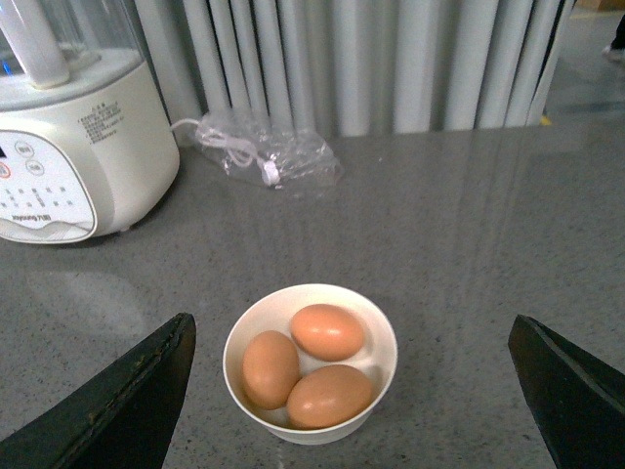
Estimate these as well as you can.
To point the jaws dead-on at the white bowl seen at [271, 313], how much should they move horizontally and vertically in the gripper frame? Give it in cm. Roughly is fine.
left: 4 centimeters / down: 13 centimeters
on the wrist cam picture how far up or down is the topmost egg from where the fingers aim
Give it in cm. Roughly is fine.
down: 13 centimeters
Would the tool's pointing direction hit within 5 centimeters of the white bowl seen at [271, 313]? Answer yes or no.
no
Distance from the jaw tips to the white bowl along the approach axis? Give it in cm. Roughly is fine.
approximately 15 centimeters
